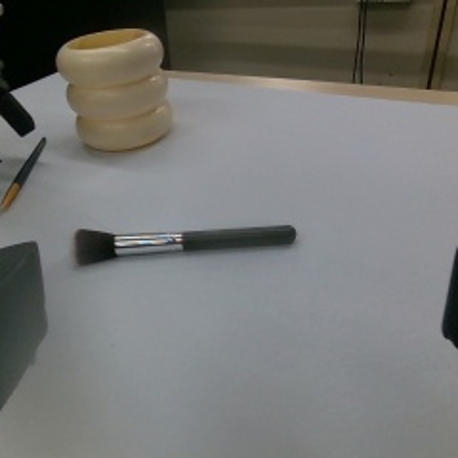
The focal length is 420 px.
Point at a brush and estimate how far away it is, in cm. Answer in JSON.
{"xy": [184, 237], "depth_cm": 27.3}
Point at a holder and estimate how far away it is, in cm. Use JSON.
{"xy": [117, 90], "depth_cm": 37.9}
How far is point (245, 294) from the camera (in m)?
0.24
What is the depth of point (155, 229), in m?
0.30
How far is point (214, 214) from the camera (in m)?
0.31
